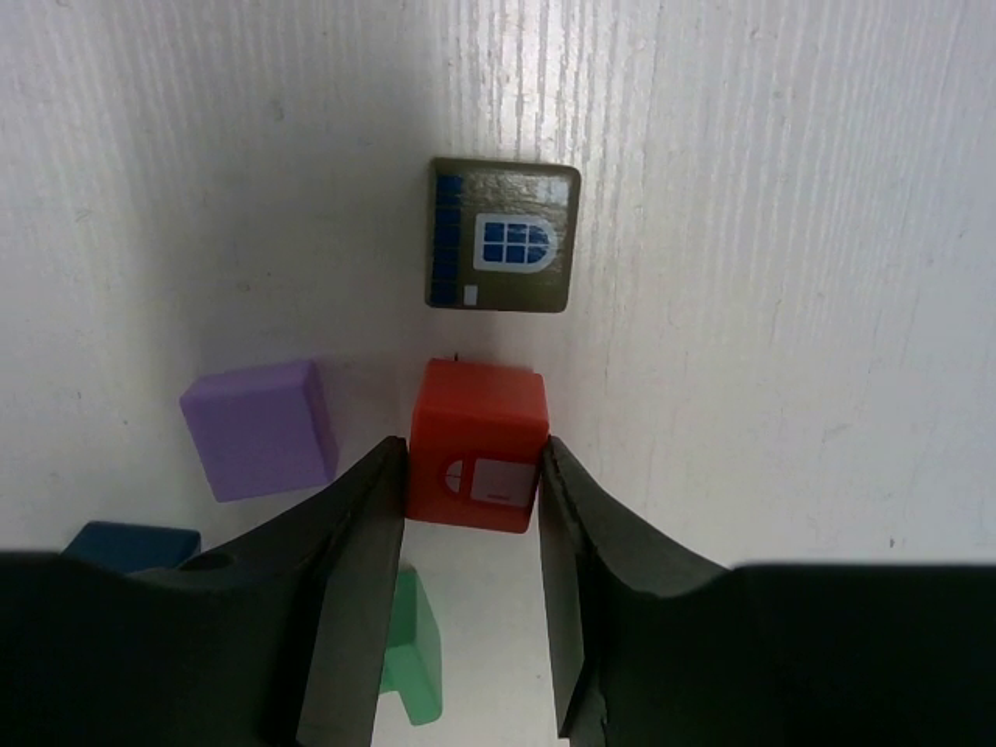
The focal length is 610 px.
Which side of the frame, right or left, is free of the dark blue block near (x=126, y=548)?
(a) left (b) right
b

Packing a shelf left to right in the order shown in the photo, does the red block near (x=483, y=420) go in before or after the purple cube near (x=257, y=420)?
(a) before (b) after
b

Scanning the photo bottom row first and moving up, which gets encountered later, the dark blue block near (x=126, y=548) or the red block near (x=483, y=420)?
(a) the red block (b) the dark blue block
a

